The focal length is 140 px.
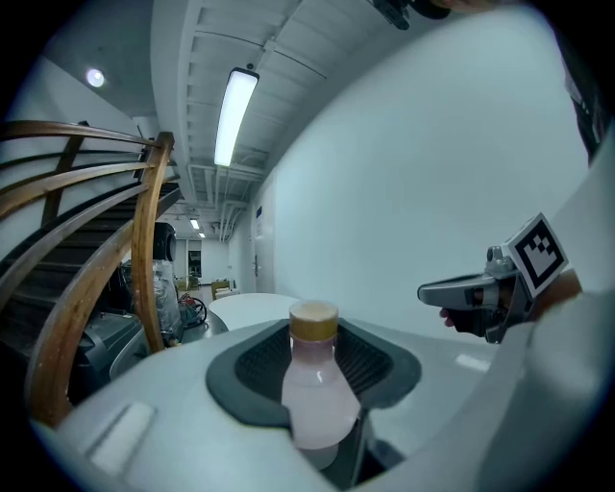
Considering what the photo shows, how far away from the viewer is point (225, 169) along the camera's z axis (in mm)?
1621

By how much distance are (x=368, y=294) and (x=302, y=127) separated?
1.38 m

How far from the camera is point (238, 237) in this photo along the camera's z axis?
3432 mm

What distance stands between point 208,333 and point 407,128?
114.29 inches

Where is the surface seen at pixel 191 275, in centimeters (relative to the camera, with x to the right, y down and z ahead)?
(-360.0, 82.1, 366.8)

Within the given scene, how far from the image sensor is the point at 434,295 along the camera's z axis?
0.508 ft

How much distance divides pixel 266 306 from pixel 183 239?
14.134 ft

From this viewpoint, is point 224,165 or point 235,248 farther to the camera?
point 235,248

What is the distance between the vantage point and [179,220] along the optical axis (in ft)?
9.30

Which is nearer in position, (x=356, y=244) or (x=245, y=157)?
(x=356, y=244)

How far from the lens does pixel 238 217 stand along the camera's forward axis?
10.806 ft

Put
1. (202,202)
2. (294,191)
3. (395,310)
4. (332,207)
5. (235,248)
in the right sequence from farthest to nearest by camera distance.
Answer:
(235,248), (202,202), (294,191), (332,207), (395,310)

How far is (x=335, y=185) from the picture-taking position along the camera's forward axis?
762 millimetres

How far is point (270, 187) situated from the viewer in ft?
5.16

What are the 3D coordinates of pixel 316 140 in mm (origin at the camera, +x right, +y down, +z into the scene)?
(46, -762, 888)

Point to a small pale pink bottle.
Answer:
[312,390]

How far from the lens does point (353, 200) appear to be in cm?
66.7

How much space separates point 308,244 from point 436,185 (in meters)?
0.76
